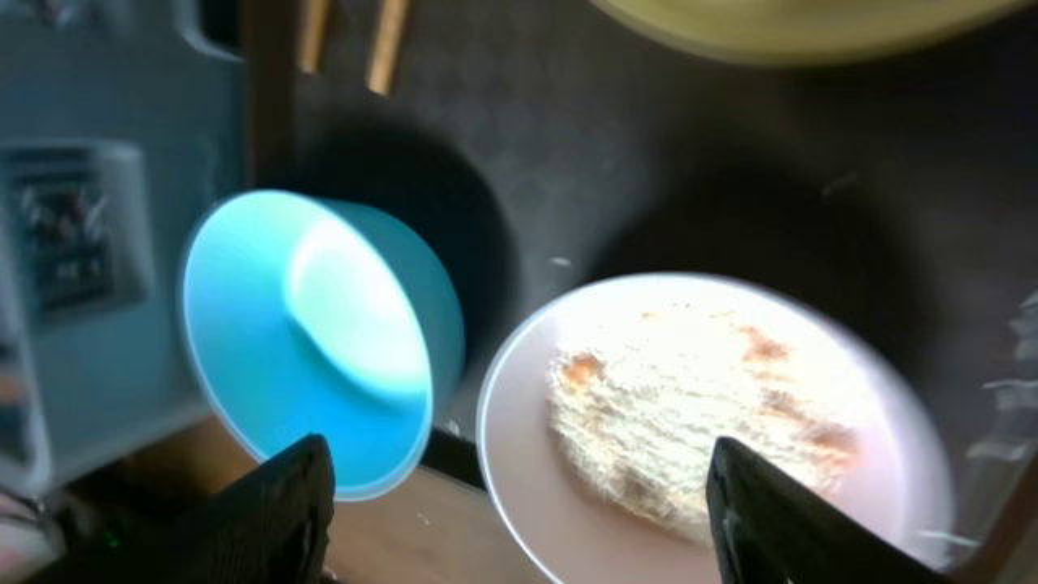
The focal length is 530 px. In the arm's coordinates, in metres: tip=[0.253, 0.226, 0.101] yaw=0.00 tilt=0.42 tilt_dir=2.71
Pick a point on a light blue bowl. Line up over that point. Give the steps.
Light blue bowl: at (326, 334)
Going straight down, the gripper lands at: (619, 328)
Offset right in the picture ≈ -0.138 m
Offset up in the picture ≈ -0.025 m
Picture right, in the arm's axes = (cos(yaw), sin(yaw)) = (cos(0.00), sin(0.00)) = (1.000, 0.000)
Picture up, in the arm's axes = (-sin(yaw), cos(yaw)) = (0.000, 1.000)
Move = offset right × picture right + offset up × picture up = -0.138 × (1.000, 0.000) + (-0.025) × (0.000, 1.000) = (-0.138, -0.025) m
Goal = tip + move = (0.253, 0.226) + (-0.138, -0.025) = (0.115, 0.201) m
Distance to move = √((-0.138)² + (-0.025)²) = 0.140 m
Lined up before moving (within 0.02 m)? 0.140 ≥ 0.02, so no
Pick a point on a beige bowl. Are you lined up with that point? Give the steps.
Beige bowl: at (581, 541)
Going straight down, the gripper lands at: (619, 328)
Offset right in the picture ≈ -0.007 m
Offset up in the picture ≈ -0.077 m
Picture right, in the arm's axes = (cos(yaw), sin(yaw)) = (cos(0.00), sin(0.00)) = (1.000, 0.000)
Picture up, in the arm's axes = (-sin(yaw), cos(yaw)) = (0.000, 1.000)
Move = offset right × picture right + offset up × picture up = -0.007 × (1.000, 0.000) + (-0.077) × (0.000, 1.000) = (-0.007, -0.077) m
Goal = tip + move = (0.253, 0.226) + (-0.007, -0.077) = (0.246, 0.149) m
Distance to move = √((-0.007)² + (-0.077)²) = 0.077 m
Lined up (within 0.02 m)? 0.077 ≥ 0.02, so no
